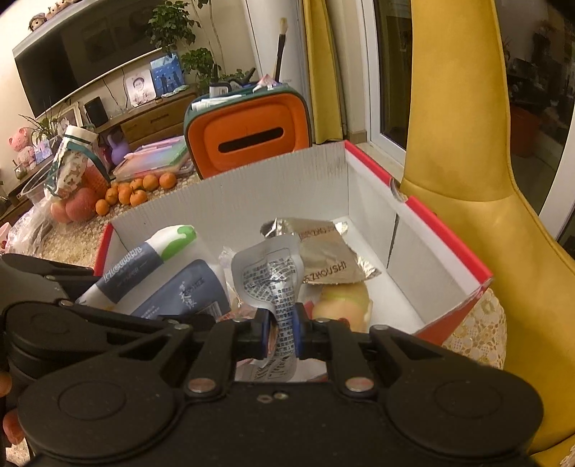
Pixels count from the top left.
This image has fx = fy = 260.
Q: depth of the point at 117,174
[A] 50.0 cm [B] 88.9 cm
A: A
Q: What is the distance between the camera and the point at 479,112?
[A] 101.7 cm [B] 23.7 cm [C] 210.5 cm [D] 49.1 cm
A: B
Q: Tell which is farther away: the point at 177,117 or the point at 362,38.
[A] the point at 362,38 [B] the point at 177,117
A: B
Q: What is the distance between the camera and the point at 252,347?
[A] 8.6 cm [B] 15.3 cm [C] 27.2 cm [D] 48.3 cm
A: A
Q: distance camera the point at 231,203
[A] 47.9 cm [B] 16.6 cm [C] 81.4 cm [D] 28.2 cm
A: D
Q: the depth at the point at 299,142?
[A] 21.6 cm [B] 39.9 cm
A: B
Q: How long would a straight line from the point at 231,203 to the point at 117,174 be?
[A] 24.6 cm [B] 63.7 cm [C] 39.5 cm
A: C
